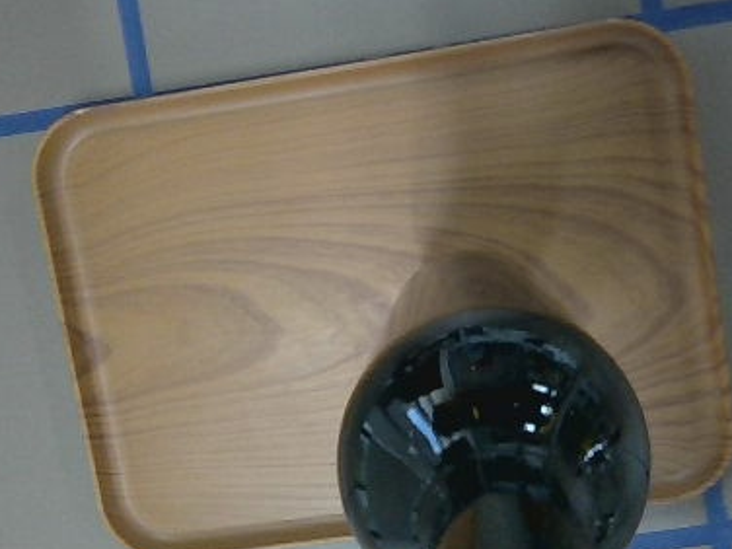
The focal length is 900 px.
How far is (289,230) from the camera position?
1.429 feet

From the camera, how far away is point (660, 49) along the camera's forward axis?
1.302 ft

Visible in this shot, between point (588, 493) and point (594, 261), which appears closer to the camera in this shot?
point (588, 493)

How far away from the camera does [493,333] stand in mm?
208

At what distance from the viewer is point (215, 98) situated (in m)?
0.434

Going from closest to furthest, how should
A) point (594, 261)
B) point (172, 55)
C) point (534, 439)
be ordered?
point (534, 439) < point (594, 261) < point (172, 55)

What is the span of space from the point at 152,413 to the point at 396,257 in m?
0.145

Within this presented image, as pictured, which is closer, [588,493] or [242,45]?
[588,493]

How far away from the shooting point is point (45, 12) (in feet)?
1.471

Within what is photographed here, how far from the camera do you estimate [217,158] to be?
1.436ft

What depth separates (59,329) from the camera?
0.462 m

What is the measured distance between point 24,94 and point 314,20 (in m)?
0.147

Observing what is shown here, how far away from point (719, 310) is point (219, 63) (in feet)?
0.861

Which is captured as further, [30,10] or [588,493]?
[30,10]

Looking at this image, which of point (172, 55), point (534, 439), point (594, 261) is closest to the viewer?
point (534, 439)

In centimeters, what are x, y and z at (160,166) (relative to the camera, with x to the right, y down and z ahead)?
(-9.8, -5.2, 44.3)

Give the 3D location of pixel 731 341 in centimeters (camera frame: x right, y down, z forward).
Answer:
(17.1, 3.1, 40.9)

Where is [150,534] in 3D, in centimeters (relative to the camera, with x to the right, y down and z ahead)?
(-10.8, 13.1, 46.3)

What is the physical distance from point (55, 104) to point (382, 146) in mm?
161

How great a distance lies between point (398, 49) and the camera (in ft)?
1.384

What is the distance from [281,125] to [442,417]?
260 mm

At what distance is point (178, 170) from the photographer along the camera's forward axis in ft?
1.448

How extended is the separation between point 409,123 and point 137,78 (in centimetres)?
13.3
